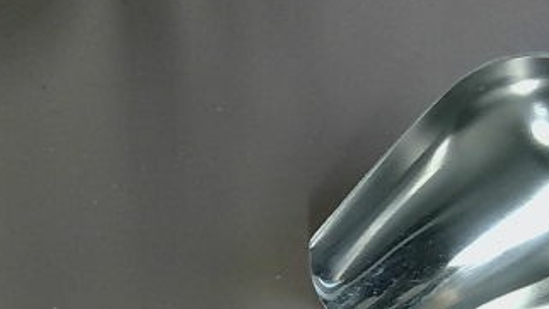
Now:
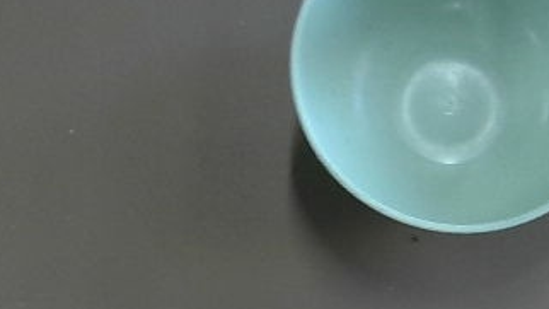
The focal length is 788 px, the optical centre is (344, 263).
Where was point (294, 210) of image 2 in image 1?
out of view
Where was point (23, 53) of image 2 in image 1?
out of view
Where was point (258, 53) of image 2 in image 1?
out of view
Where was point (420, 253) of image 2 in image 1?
out of view
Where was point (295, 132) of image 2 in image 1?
out of view
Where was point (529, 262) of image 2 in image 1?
[40, 4]
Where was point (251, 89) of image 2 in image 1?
out of view
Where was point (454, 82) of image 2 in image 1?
out of view
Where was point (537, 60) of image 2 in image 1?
out of view
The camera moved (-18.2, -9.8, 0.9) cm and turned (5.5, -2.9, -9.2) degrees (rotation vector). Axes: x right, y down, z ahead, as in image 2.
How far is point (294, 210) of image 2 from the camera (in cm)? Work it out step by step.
In image 1: out of view, so can't triangulate
Depth by eye ≈ 36.4 cm
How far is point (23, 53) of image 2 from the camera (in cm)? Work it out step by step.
In image 1: out of view, so can't triangulate
Depth by eye ≈ 37.9 cm
